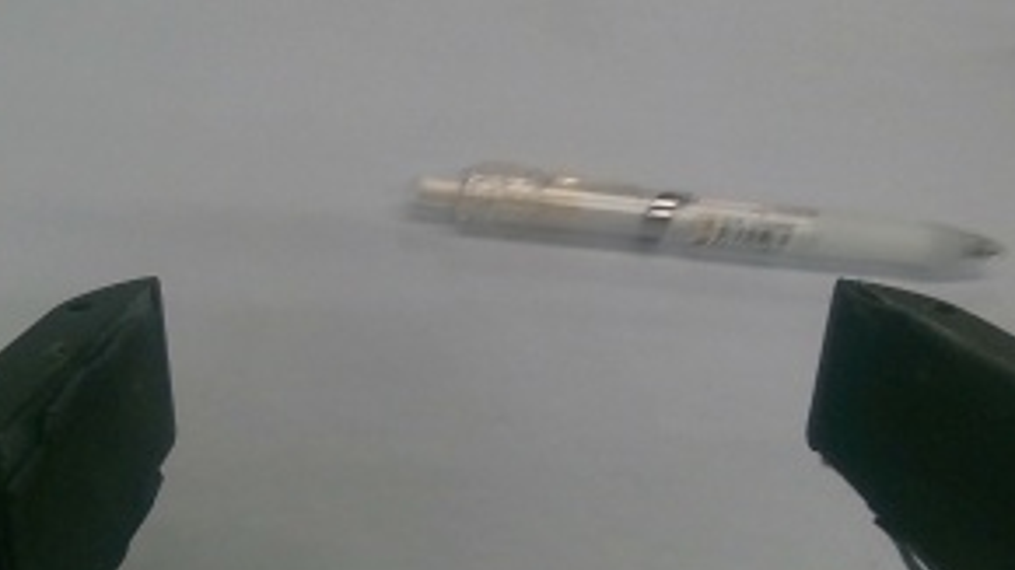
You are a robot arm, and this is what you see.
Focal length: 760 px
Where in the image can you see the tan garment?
Not found
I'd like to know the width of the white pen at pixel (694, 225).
Roughly 0.6 inches
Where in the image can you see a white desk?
(250, 43)
